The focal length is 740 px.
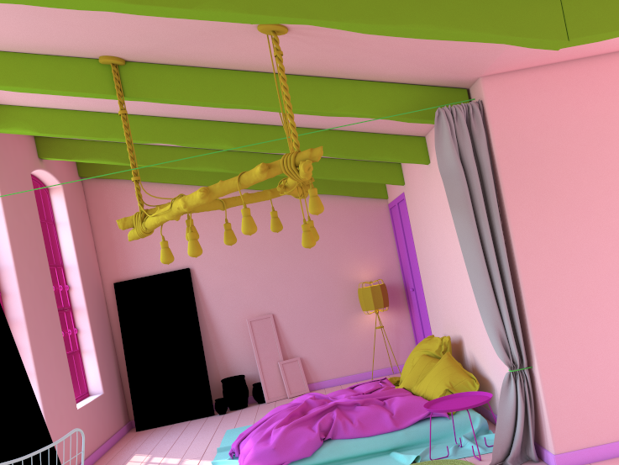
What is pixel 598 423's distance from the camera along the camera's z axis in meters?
5.34

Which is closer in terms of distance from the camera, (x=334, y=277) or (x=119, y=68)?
(x=119, y=68)

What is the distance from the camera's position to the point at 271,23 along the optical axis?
3847 mm

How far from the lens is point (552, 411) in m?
5.34

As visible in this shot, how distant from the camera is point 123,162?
9.56m

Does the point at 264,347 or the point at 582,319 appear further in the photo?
the point at 264,347

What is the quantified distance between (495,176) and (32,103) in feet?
15.3

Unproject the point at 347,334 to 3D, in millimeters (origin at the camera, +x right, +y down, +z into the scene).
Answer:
(580, 1558, 11340)

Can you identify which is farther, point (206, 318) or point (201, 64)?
point (206, 318)

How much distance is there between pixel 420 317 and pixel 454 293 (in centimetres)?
273

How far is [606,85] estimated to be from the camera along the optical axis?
18.0 feet

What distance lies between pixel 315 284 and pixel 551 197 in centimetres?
627

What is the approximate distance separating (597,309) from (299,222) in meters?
6.49

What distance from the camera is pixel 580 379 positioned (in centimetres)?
536

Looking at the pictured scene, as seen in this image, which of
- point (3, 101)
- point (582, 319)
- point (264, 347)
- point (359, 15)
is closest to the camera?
point (359, 15)

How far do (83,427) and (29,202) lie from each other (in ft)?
9.09

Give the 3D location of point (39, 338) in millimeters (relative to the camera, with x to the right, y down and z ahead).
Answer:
(-2953, 1164, 8238)

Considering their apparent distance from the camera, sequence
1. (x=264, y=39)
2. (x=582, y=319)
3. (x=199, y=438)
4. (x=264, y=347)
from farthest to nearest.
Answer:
(x=264, y=347) → (x=199, y=438) → (x=582, y=319) → (x=264, y=39)

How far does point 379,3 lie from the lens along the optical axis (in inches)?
148

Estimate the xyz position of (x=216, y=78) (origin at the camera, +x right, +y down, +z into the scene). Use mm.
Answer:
(-707, -1167, 5771)

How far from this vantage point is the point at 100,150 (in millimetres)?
9568

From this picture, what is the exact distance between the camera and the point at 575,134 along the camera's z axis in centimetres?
546

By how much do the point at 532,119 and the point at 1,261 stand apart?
561cm
